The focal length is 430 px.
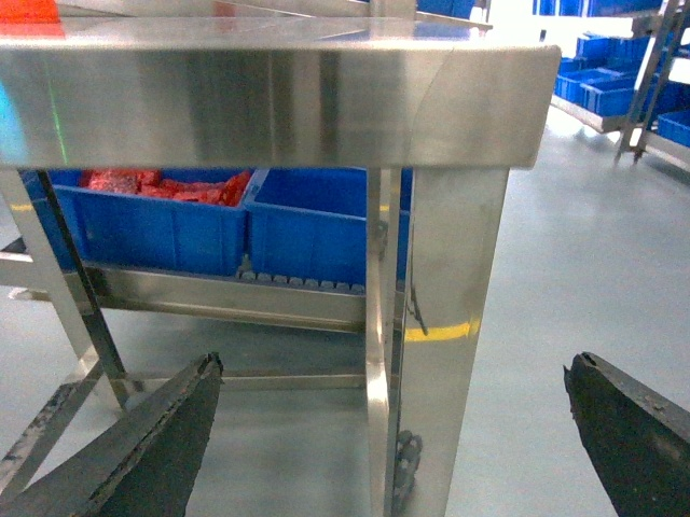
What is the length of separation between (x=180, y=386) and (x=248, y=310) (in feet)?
2.94

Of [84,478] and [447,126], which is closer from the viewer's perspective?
[84,478]

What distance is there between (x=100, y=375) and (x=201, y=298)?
245mm

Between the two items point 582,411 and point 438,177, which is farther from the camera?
point 438,177

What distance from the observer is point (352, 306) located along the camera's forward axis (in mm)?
956

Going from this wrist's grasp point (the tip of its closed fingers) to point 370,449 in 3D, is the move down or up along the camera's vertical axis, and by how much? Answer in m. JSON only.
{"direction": "down", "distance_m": 0.271}

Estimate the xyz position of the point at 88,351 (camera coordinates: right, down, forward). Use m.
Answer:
(-0.526, 0.166, 0.859)

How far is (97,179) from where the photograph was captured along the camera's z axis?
1026 mm

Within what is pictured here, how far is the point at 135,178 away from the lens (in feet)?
3.45

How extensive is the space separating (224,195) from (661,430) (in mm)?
1073

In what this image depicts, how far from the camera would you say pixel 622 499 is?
0.273 ft

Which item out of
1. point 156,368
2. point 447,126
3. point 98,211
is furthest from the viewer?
point 156,368

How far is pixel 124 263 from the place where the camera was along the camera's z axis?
94.0 cm

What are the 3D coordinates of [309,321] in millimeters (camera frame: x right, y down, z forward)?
(-96, 120, 976)

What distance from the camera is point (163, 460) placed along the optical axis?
8.0 cm

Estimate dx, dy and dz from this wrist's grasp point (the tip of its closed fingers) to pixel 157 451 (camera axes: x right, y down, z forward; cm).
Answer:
(-4.4, 1.0, -2.4)

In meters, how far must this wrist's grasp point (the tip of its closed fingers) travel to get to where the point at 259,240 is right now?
0.85

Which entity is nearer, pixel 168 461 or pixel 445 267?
pixel 168 461

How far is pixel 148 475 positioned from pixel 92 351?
93.0 centimetres

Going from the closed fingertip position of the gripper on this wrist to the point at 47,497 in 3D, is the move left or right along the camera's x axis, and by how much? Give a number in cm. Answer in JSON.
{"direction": "left", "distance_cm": 5.4}

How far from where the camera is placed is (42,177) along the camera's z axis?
27.94 inches

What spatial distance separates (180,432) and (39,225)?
800 mm

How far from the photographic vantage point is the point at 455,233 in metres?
0.19

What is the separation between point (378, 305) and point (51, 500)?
731mm

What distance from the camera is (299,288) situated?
0.94 m

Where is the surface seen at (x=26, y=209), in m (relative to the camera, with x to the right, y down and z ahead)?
(-0.526, -0.096, 0.693)

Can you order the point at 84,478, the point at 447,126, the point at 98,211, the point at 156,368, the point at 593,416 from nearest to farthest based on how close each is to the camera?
the point at 84,478 < the point at 593,416 < the point at 447,126 < the point at 98,211 < the point at 156,368
